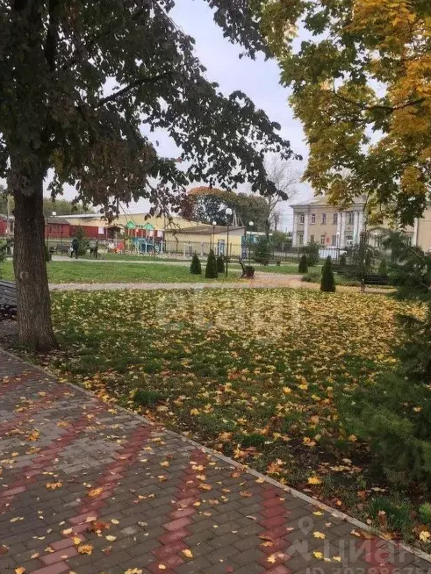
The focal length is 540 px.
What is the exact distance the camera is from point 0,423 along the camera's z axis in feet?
16.5

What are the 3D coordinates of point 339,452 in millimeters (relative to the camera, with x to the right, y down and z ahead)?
(1076, 1439, 4623)

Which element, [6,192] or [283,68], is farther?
[283,68]

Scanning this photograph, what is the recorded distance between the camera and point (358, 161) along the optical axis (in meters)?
10.2

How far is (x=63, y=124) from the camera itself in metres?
5.87

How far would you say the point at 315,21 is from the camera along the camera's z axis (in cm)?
959

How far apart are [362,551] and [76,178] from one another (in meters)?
5.75

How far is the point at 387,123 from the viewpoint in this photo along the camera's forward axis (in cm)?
976

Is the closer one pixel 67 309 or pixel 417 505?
pixel 417 505

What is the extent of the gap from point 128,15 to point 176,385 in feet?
14.9

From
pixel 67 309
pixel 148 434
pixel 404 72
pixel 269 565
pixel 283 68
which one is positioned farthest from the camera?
pixel 67 309

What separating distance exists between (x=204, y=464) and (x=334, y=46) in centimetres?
775

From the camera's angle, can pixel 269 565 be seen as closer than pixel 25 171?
Yes

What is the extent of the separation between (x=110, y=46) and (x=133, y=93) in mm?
784

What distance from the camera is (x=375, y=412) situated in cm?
379

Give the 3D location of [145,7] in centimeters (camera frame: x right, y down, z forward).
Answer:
(-81, -324, 638)

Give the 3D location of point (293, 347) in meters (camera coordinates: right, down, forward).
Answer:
(1.30, 1.01, 8.90)

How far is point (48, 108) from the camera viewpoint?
20.2ft

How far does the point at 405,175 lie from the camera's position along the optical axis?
827 cm

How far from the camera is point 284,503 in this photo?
12.0 ft

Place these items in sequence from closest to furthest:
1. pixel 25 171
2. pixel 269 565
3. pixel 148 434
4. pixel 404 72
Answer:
pixel 269 565
pixel 148 434
pixel 25 171
pixel 404 72

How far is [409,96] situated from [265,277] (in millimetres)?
19850

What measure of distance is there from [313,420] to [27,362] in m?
4.10
